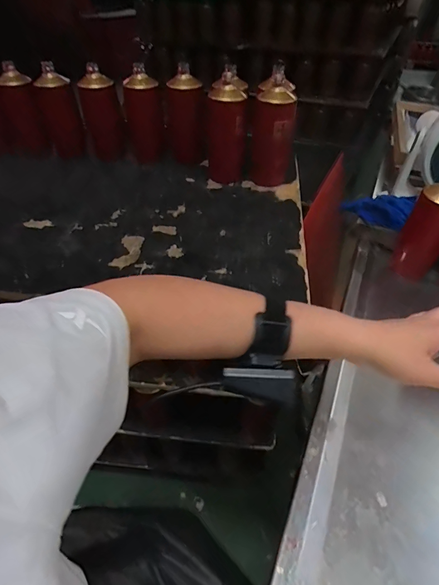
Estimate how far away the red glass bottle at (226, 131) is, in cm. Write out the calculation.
Edge pixels: (226, 64), (226, 184)
True size ~ 25.4 cm
Size in pixels = 184 - 64 = 120 px
Focal length ~ 350 px
Distance = focal length * true size / size in pixels = 350 * 25.4 / 120 = 74.1 cm
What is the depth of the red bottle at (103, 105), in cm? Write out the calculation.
Edge pixels: (89, 62), (114, 160)
True size ~ 23.7 cm
Size in pixels = sqrt((114 - 89)**2 + (160 - 62)**2) = 101 px
Distance = focal length * true size / size in pixels = 350 * 23.7 / 101 = 82.1 cm
